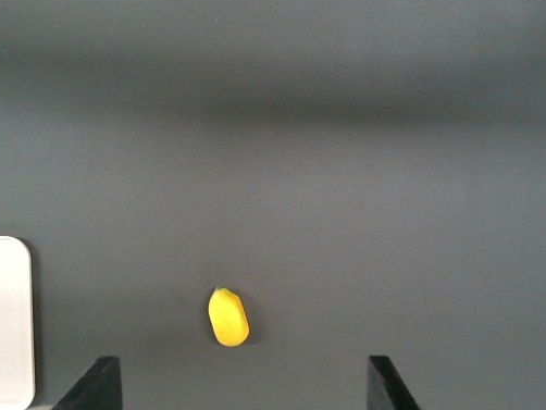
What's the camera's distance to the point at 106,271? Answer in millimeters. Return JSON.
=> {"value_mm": 616}
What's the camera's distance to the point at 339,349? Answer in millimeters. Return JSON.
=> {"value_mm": 628}
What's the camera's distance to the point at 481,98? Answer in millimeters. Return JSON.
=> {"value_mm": 613}
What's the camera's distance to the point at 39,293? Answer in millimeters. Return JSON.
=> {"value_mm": 618}
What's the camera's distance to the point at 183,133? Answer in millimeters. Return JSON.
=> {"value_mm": 605}
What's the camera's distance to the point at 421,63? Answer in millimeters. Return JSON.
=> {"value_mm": 608}
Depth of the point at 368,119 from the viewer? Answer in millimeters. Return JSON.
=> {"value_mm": 609}
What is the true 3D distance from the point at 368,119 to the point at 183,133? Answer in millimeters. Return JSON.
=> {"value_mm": 260}
